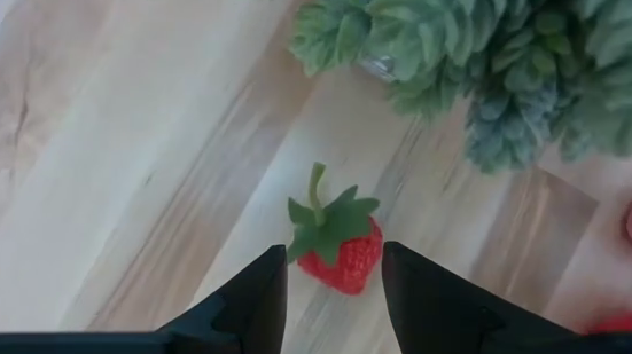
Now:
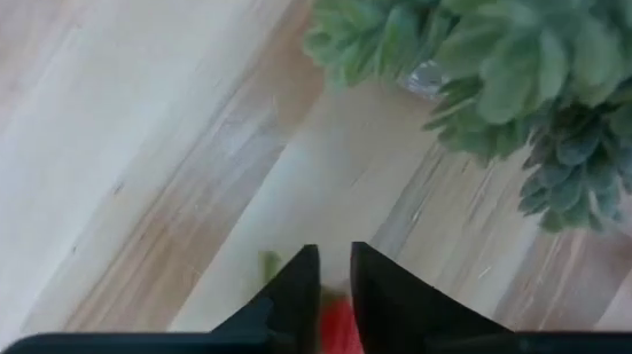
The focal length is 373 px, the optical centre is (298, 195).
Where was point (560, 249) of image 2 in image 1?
[527, 207]
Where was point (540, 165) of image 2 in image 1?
[474, 124]
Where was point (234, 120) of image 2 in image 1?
[241, 117]
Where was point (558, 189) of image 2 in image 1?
[487, 140]
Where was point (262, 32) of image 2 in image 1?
[260, 42]
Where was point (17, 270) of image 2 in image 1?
[70, 252]
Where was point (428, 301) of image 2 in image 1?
on the gripper
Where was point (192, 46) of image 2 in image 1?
[203, 58]
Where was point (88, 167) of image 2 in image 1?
[123, 163]
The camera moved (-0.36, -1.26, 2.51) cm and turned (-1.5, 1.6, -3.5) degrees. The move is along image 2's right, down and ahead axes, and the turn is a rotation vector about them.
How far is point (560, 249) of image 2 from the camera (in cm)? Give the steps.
Same point in image 1: (527, 207)
Lens distortion: small
Corrected for the turn = (527, 207) rotated by (1.5, -1.6, 3.5) degrees = (512, 211)
Parallax in x = 512 − 560 = -48 px
Pixels from centre = 512 − 298 = 214 px
Depth = (focal length × move right − pixels from centre × move ahead) / parallax = (373 × (-0.36) − 214 × 2.51) / (-48) = (-134.28 − 537.14) / (-48) = -671.42 / (-48) = 14.0 cm
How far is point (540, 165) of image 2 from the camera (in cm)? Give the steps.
Same point in image 1: (474, 124)
Lens distortion: small
Corrected for the turn = (474, 124) rotated by (1.5, -1.6, 3.5) degrees = (467, 125)
Parallax in x = 467 − 540 = -73 px
Pixels from centre = 467 − 298 = 169 px
Depth = (focal length × move right − pixels from centre × move ahead) / parallax = (373 × (-0.36) − 169 × 2.51) / (-73) = (-134.28 − 424.19) / (-73) = -558.47 / (-73) = 7.7 cm
